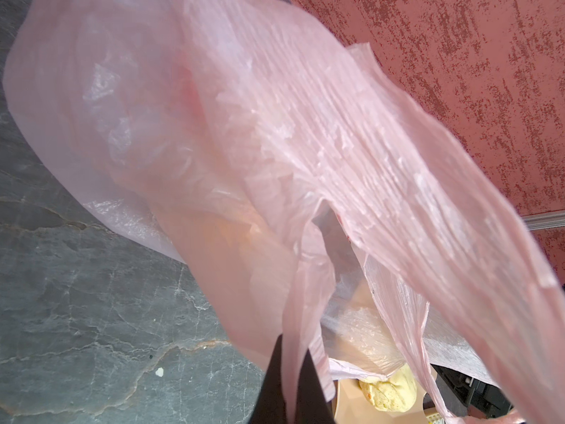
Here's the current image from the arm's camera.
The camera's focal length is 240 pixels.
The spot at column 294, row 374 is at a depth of seven centimetres.
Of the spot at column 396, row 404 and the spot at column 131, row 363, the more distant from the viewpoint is the spot at column 396, row 404.
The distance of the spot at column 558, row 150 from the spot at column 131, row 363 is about eighty-seven centimetres.
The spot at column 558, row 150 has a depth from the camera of fifty-three centimetres.
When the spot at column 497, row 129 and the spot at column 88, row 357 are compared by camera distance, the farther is the spot at column 497, row 129.
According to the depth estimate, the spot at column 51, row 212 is eighteen centimetres from the camera.
